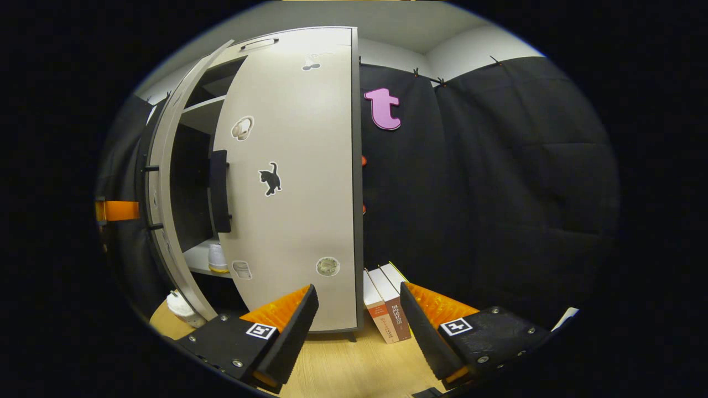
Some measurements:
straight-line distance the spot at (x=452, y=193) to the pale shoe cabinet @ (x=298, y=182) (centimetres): 81.1
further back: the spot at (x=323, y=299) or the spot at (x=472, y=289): spot at (x=472, y=289)
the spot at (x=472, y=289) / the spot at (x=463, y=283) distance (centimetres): 7.4
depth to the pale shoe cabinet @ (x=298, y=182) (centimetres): 26.0
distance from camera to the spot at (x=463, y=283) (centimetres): 75.0
